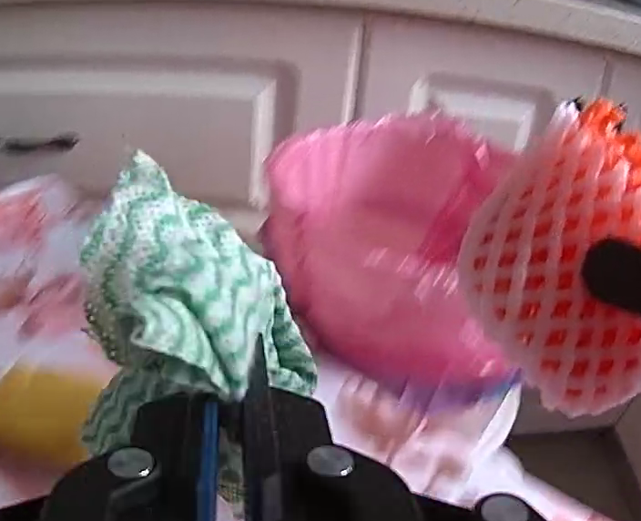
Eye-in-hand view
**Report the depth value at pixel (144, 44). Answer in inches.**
Estimated at 20.2 inches.

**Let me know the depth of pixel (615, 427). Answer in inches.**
Pixel (615, 427) sits about 37.8 inches away.

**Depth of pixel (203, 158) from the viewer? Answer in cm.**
59.8 centimeters, roughly.

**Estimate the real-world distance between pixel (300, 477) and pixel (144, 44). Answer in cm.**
I get 53.0 centimeters.

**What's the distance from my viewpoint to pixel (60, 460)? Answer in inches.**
8.8 inches from the camera.

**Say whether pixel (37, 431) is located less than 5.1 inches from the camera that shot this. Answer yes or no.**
No

